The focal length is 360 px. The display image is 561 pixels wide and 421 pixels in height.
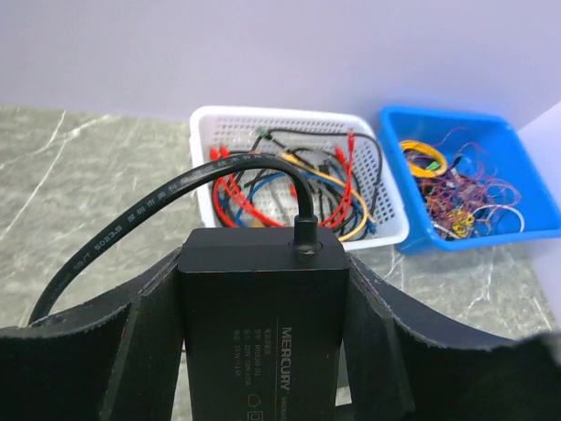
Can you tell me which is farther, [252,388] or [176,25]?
[176,25]

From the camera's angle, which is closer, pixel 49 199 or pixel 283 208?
pixel 49 199

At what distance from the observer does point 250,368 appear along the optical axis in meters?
0.128

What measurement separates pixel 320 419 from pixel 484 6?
0.662 meters

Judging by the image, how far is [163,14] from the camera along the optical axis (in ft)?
1.625

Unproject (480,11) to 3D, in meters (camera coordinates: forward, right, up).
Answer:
(0.570, 0.320, 0.318)

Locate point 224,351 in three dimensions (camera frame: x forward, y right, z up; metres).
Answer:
(0.125, -0.020, -0.050)

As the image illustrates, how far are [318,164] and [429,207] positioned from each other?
240 millimetres

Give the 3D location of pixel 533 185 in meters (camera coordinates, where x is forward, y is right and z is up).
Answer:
(0.799, 0.570, 0.056)

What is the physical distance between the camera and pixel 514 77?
72.6cm

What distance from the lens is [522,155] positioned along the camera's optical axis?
81.8 centimetres

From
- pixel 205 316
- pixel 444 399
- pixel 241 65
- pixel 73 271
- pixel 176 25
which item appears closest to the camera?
pixel 444 399

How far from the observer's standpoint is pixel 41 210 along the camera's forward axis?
0.525 m

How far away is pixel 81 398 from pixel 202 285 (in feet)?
0.179

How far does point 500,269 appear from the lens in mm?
799

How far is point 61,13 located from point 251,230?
508 mm

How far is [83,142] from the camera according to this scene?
1.954 feet

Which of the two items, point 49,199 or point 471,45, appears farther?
point 471,45

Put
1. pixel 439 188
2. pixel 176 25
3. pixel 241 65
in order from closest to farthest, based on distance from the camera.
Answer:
1. pixel 176 25
2. pixel 241 65
3. pixel 439 188

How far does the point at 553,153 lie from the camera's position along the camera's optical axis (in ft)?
2.740

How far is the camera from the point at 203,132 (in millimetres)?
589

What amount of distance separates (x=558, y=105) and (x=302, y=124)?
2.093 ft

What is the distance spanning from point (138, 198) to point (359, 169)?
0.406 meters
